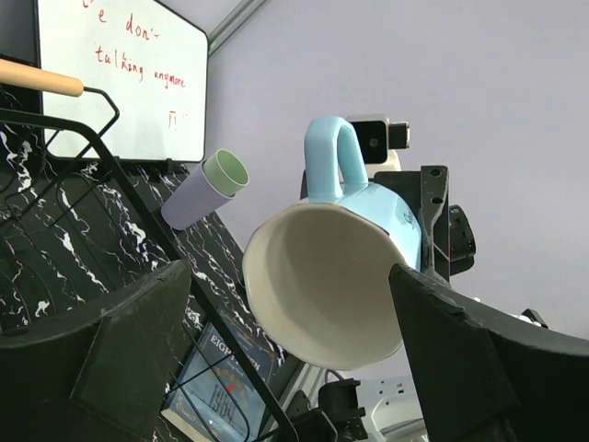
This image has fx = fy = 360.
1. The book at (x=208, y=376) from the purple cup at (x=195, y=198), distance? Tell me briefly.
I'd say 29.2 centimeters.
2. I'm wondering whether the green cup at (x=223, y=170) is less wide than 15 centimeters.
yep
